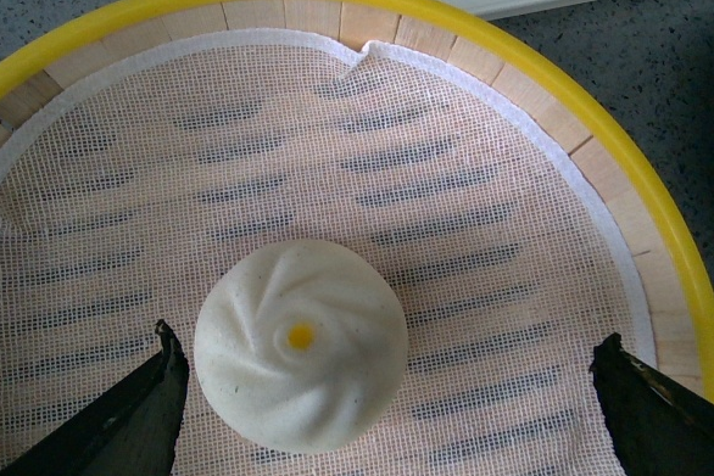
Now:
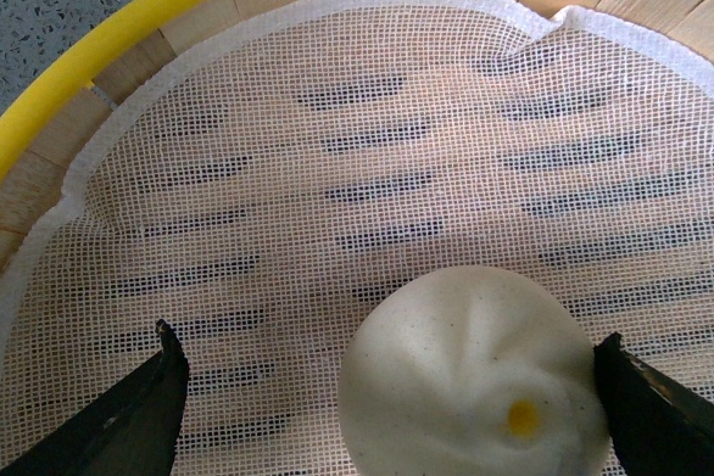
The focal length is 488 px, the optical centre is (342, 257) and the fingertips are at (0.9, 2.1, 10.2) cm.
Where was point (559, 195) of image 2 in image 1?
[386, 186]
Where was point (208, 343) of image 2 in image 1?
[102, 319]
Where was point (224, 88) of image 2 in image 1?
[110, 114]
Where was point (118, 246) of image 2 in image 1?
[26, 244]
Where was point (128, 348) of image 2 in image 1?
[34, 327]
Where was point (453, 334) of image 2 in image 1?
[259, 283]
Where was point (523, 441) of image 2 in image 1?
[299, 352]
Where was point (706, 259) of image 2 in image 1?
[503, 232]
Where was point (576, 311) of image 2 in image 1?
[403, 279]
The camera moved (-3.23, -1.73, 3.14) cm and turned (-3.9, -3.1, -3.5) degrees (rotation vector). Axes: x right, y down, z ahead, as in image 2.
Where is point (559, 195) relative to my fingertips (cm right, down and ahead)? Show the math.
Match in image 1: (386, 186)
Lens distortion: small
Without the rotation = (386, 186) rotated by (3.9, 3.1, 3.5) degrees = (419, 155)
Disparity in x = 419 - 559 = -140 px
Pixels from centre = 419 - 342 = 77 px
Depth = (focal length · move right - pixels from centre · move ahead) / disparity = (488 · (-3.23) - 77 · 3.14) / (-140) = (-1576.24 - 241.78) / (-140) = -1818.02 / (-140) = 13.0 cm
Right of the camera = (x - centre x) · depth / focal length = (559 - 342) · 13.0 / 488 = 5.8 cm
Down from the camera = (y - centre y) · depth / focal length = (195 - 257) · 13.0 / 488 = -1.7 cm
From the fingertips = (right, down, depth) - fingertips = (5.8, -1.7, 13.0) - (0.9, 2.1, 10.2) = (4.9, -3.8, 2.8) cm
Is that point where the fingertips would close? no
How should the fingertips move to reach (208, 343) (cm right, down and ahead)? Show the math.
Match in image 1: (102, 319)
Lens distortion: small
Without the rotation = (102, 319) rotated by (3.9, 3.1, 3.5) degrees = (133, 271)
Disparity in x = 133 - 208 = -75 px
Pixels from centre = 133 - 342 = -209 px
Depth = (focal length · move right - pixels from centre · move ahead) / disparity = (488 · (-3.23) - (-209) · 3.14) / (-75) = (-1576.24 - (-656.26)) / (-75) = -919.98 / (-75) = 12.3 cm
Right of the camera = (x - centre x) · depth / focal length = (208 - 342) · 12.3 / 488 = -3.4 cm
Down from the camera = (y - centre y) · depth / focal length = (343 - 257) · 12.3 / 488 = 2.2 cm
From the fingertips = (right, down, depth) - fingertips = (-3.4, 2.2, 12.3) - (0.9, 2.1, 10.2) = (-4.3, 0.1, 2.1) cm
Is that point where the fingertips would close? no
